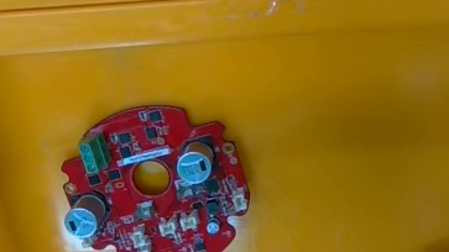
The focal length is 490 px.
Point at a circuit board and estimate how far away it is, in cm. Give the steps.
Position in the image: (181, 226)
Opposite edges: (101, 208), (238, 162)
Size in the image = √((238 - 101)² + (208 - 162)²) = 145 px
Actual size ≈ 7.4 cm
Depth = focal length · actual size / size in the image = 490 · 7.4 / 145 = 25.0 cm
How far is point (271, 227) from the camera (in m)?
0.27
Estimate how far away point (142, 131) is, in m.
0.24
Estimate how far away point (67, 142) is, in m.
0.25
